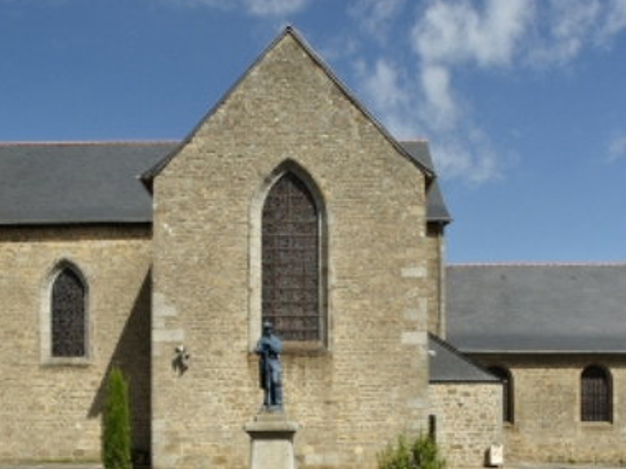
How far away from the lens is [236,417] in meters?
21.2

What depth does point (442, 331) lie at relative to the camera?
27.5 meters

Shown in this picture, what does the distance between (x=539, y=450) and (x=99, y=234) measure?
16596mm

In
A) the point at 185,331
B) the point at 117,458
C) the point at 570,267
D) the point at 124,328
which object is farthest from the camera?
the point at 570,267

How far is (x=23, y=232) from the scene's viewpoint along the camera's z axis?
25840 millimetres

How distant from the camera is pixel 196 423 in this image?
2122cm

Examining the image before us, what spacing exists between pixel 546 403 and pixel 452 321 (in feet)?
14.6

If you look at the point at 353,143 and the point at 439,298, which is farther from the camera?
the point at 439,298

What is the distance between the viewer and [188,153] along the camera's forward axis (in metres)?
22.1

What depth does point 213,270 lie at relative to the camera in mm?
21752

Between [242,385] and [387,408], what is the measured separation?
3.76 m

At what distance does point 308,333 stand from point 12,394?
9701mm

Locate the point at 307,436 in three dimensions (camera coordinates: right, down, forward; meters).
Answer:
(-0.15, 5.21, 21.32)

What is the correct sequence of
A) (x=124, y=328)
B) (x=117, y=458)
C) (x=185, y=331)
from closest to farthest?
(x=117, y=458) → (x=185, y=331) → (x=124, y=328)

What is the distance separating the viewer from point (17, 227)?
25.8 metres

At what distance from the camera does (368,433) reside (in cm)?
2131

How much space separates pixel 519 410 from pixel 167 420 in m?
13.8

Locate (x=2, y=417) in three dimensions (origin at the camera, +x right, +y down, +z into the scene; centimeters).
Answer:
(-934, 551, 2500)

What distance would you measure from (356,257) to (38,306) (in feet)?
33.5

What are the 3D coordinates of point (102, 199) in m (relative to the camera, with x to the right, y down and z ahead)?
(-6.54, -1.04, 26.48)

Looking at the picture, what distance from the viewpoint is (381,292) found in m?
21.9

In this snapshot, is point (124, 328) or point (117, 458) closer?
point (117, 458)

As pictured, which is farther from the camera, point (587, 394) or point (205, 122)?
point (587, 394)
